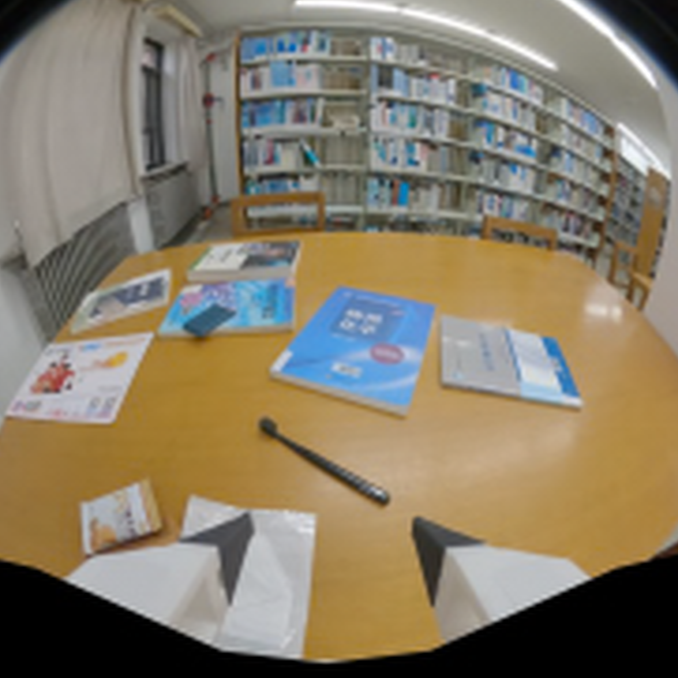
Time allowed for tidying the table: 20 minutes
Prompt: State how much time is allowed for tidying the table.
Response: The time allowed for tidying the table is 20 minutes.

Prompt: closest to cam between the worktop at (x=526, y=473) and the blue booklet at (x=357, y=346)?
Response: the worktop

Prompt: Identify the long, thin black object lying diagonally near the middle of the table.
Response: It looks like a black toothbrush.

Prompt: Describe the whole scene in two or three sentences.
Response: A two-jawed gripper reaches over a wooden table scattered with books, papers and a few small items. Tall shelves full of books line the back of the room, and a pale curtain hangs by a window on the left.

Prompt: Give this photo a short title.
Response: Gripper at a library table

Prompt: Estimate how far from the lens the white sheet at (x=275, y=574) is. Use mm.
Response: 240 mm

